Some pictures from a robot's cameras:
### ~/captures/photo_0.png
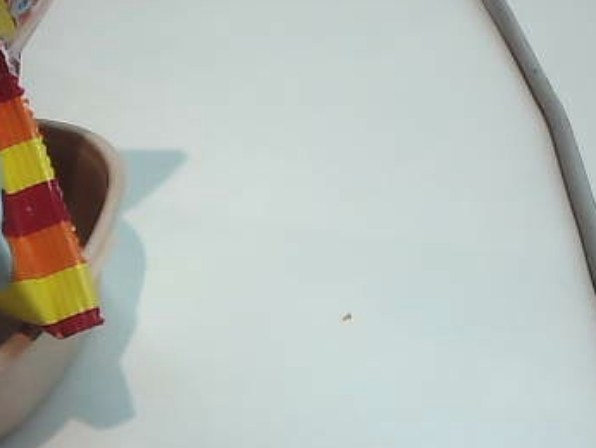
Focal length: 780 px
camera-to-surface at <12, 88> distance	0.188 meters.
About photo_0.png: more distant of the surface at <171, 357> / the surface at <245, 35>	The surface at <245, 35>.
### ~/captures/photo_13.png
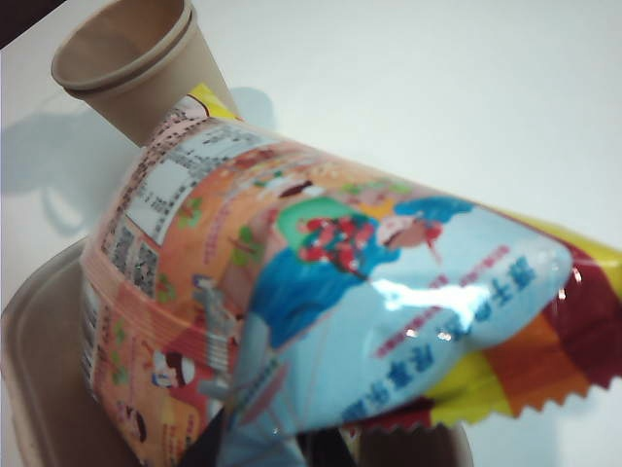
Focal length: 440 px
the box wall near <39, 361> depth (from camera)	0.147 meters.
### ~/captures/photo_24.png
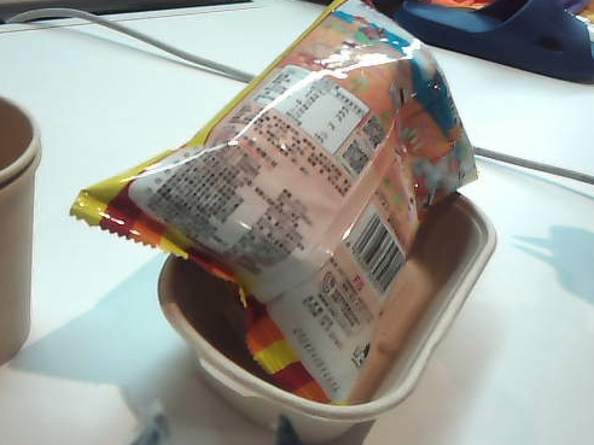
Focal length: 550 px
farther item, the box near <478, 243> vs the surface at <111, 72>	The surface at <111, 72>.
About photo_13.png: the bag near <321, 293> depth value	0.065 meters.
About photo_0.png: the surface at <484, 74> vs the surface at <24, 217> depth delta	0.169 meters.
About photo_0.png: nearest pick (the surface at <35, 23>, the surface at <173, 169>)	The surface at <35, 23>.
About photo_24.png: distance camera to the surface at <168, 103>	0.440 meters.
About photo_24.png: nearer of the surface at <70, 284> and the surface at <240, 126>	The surface at <240, 126>.
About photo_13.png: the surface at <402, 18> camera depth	0.311 meters.
